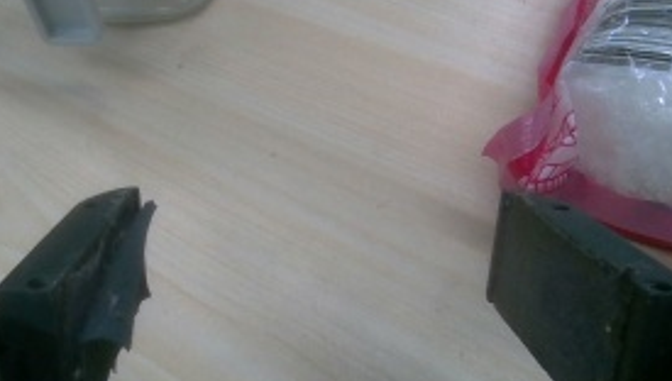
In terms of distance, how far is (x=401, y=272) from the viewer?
0.150 m

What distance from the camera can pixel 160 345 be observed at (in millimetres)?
136

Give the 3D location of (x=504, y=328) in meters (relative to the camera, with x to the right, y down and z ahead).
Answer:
(0.042, 0.035, 0.142)

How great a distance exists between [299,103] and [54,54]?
0.103m

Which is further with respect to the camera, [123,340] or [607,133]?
[607,133]

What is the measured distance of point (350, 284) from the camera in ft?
0.484

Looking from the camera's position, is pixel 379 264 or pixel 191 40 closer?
pixel 379 264

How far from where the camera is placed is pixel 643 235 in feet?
0.503

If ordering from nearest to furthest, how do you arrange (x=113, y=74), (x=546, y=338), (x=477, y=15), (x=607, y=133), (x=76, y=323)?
(x=76, y=323)
(x=546, y=338)
(x=607, y=133)
(x=113, y=74)
(x=477, y=15)

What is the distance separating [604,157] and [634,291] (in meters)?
0.076

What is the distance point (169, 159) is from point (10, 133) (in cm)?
6.2

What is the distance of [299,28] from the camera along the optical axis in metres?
0.209

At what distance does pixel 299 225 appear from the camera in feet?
0.518

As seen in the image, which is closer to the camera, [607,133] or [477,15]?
[607,133]

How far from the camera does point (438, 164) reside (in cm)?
17.2

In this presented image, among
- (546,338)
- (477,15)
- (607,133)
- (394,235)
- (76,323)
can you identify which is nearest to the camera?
(76,323)

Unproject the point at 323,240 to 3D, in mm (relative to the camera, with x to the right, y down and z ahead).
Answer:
(-4, 15, 155)

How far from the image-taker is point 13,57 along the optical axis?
198 millimetres

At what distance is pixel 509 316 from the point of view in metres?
0.099

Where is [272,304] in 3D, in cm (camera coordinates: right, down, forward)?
(-1.8, 3.1, 14.4)

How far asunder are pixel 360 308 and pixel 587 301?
7.3 centimetres

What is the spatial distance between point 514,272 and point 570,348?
1.7 cm

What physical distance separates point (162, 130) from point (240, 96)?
1.20 inches
